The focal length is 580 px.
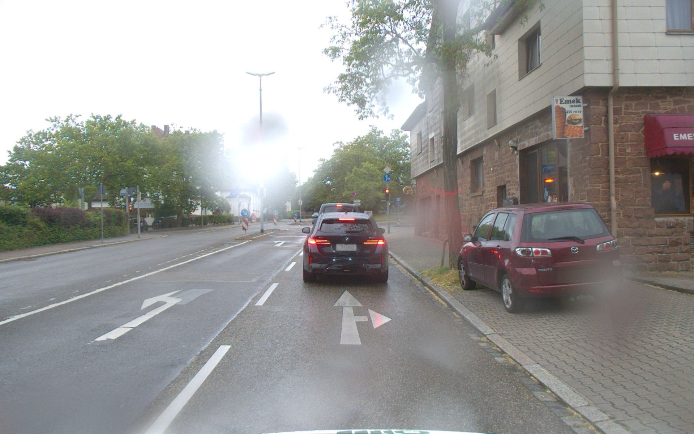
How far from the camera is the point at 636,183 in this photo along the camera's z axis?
496 inches

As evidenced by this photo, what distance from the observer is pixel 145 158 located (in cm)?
6307

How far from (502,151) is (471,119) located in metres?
3.00

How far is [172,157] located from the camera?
61162 millimetres

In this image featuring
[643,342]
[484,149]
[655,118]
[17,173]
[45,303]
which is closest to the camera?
[643,342]

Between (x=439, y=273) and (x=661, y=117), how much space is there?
220 inches

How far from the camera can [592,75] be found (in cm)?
1233

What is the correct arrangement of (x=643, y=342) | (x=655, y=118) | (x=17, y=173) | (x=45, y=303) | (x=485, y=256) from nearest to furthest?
(x=643, y=342) < (x=485, y=256) < (x=45, y=303) < (x=655, y=118) < (x=17, y=173)

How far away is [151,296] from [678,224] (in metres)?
10.9

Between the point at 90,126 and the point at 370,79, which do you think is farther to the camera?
the point at 90,126

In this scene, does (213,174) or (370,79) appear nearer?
(370,79)

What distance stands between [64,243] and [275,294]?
24789 mm

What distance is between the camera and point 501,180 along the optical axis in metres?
18.7

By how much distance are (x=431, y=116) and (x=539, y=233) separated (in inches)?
815

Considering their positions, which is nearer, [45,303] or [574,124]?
[45,303]

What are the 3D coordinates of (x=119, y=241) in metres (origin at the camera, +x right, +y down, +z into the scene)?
(-13.23, 1.50, 33.10)

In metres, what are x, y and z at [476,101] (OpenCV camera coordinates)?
(4.38, -3.79, 20.64)

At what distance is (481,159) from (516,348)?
1438 centimetres

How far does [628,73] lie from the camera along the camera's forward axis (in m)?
12.4

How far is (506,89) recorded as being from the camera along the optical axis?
1736cm

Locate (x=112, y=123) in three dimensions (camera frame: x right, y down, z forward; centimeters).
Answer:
(-2609, -927, 6335)

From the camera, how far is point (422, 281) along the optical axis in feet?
43.0

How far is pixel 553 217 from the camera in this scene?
8.20 meters
